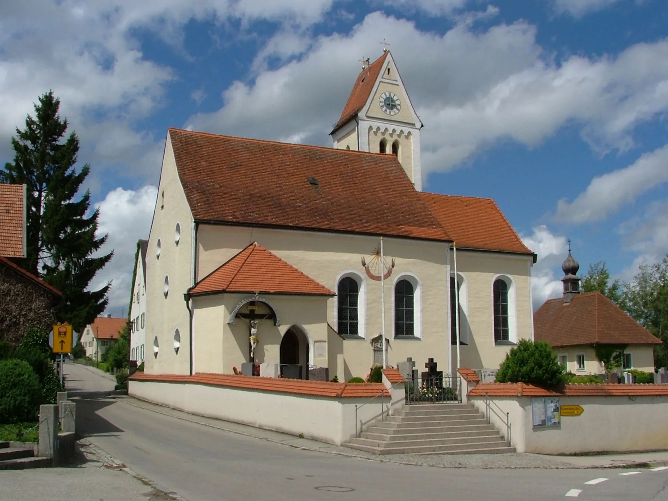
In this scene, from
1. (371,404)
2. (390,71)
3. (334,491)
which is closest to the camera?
(334,491)

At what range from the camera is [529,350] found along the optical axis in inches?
706

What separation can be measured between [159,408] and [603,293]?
2091 inches

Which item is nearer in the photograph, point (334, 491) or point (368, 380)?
point (334, 491)

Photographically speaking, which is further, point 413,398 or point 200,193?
point 200,193

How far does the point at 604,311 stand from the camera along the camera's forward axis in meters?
44.1

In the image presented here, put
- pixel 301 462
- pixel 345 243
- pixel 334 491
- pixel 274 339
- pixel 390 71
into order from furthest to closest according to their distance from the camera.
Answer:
pixel 390 71, pixel 345 243, pixel 274 339, pixel 301 462, pixel 334 491

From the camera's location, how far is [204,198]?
88.7 feet

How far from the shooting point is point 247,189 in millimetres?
28453

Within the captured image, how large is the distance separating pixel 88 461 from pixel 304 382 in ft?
19.4

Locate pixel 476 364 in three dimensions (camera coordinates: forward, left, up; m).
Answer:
(31.81, -6.47, -5.18)

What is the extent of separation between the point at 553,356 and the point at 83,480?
38.5ft

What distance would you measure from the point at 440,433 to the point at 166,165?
18.5 metres

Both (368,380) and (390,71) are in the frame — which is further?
(390,71)

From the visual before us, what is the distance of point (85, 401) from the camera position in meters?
30.3

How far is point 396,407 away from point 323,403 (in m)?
1.96

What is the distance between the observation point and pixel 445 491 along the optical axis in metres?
11.3

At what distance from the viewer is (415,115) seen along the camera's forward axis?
4109 centimetres

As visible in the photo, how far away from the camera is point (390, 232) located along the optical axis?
29.3m

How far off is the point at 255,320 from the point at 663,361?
147 feet

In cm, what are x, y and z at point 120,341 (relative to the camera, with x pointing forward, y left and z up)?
(6838, 2086, -886)

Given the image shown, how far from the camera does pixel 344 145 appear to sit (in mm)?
42156

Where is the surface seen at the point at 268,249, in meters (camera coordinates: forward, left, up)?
(27.19, 2.55, 0.03)
